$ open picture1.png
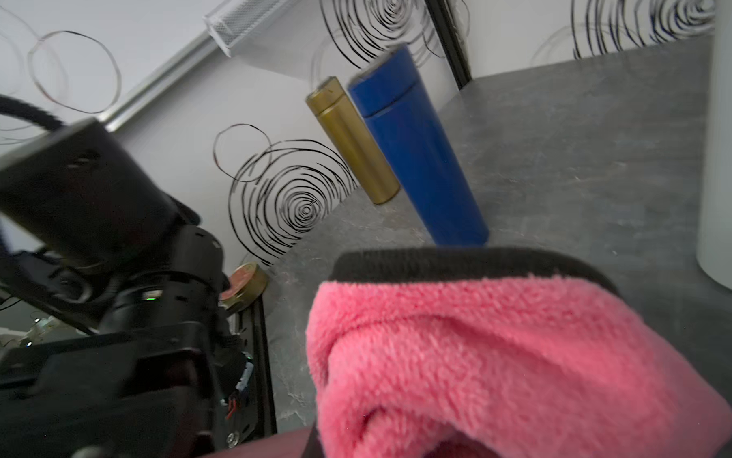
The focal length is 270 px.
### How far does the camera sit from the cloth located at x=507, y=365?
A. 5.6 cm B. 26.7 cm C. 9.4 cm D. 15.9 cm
A

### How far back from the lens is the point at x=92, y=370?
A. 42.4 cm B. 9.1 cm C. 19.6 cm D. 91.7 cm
B

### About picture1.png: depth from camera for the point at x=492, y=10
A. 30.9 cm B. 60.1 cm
B

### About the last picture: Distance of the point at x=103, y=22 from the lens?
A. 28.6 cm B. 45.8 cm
B

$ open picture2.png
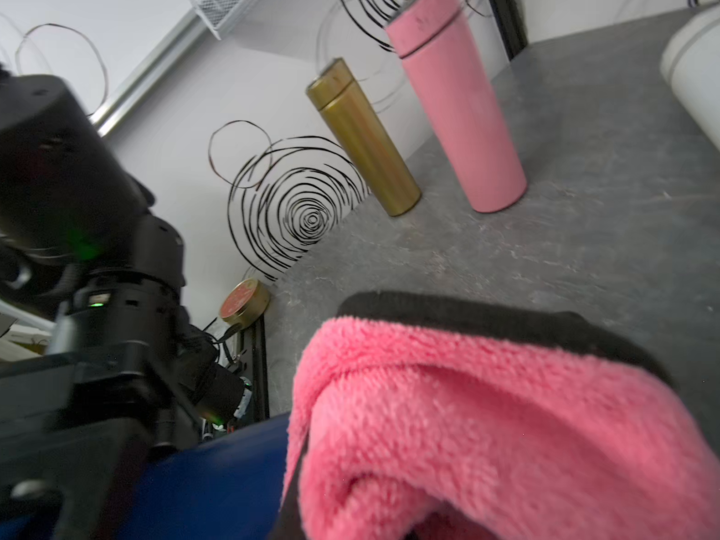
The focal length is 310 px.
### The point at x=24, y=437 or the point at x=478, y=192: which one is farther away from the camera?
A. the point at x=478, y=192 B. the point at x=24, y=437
A

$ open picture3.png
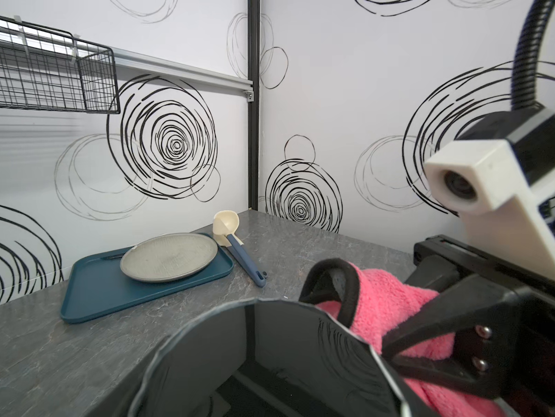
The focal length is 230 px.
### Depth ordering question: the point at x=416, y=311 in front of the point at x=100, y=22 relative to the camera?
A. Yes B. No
A

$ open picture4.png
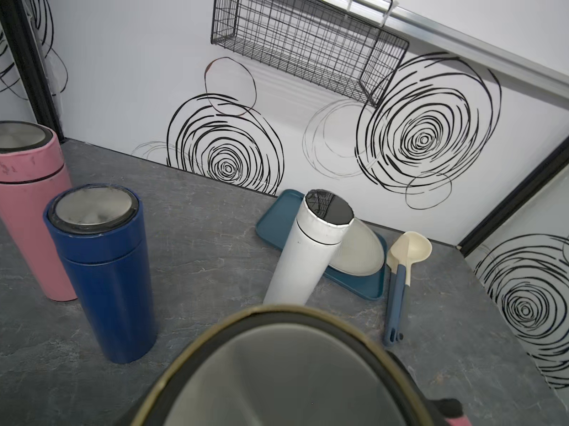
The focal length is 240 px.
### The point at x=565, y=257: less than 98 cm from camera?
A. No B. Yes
B

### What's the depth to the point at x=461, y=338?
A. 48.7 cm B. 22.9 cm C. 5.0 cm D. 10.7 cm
A

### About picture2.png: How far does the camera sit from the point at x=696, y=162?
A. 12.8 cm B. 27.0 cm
B

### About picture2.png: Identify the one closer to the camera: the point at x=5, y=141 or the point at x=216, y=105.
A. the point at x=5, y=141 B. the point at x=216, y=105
A

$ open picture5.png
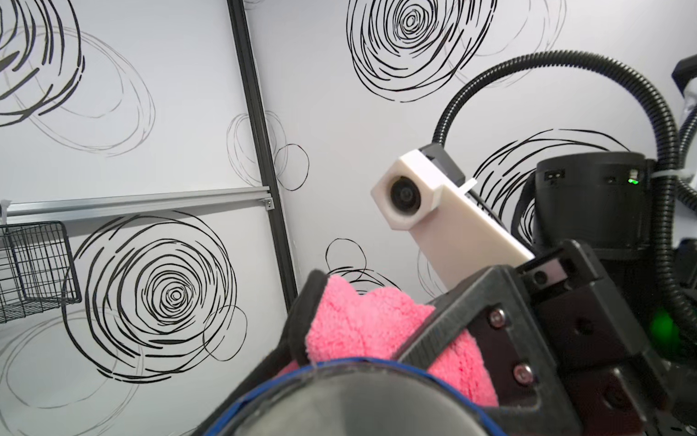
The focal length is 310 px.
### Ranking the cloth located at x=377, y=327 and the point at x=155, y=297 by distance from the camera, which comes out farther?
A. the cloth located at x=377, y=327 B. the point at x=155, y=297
B

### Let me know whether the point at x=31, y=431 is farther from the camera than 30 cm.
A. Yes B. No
A

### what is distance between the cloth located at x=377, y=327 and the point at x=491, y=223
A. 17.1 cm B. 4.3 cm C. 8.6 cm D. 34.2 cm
C

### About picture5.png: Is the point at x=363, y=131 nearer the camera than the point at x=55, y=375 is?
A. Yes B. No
B

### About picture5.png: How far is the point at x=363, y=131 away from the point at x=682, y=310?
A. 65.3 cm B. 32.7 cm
A

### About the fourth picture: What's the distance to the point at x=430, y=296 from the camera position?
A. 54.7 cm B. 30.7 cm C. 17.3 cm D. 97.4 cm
A

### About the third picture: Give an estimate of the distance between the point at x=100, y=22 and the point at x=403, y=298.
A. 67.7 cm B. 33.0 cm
A

